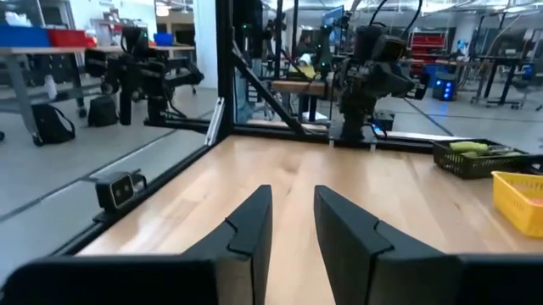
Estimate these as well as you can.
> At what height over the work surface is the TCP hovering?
approximately 19.9 cm
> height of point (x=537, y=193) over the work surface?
approximately 3.0 cm
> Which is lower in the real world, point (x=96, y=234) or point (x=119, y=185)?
point (x=96, y=234)
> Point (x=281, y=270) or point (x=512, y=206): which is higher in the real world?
point (x=512, y=206)
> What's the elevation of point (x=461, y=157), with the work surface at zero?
approximately 4.3 cm
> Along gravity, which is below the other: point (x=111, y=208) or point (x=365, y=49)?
point (x=111, y=208)
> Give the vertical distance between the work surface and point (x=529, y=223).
approximately 2.6 cm
